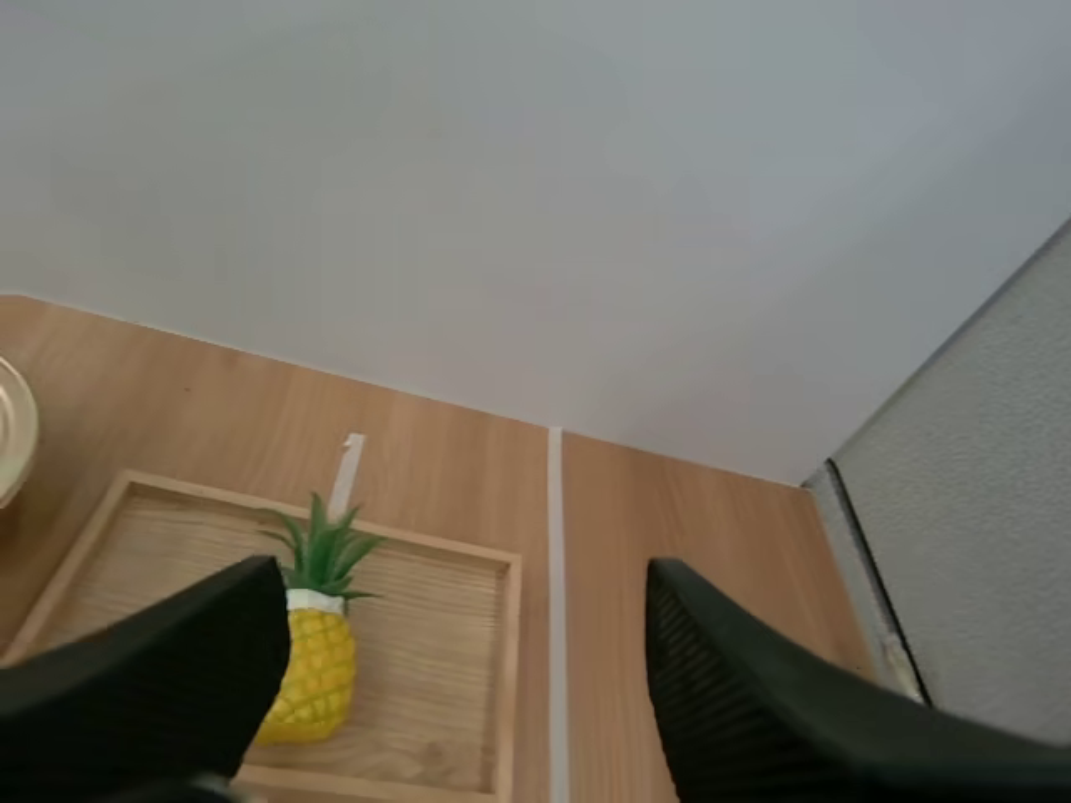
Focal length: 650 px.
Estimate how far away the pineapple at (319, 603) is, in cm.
33.6
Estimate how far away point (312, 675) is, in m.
0.316
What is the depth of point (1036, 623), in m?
0.415
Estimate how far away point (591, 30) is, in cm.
35.3
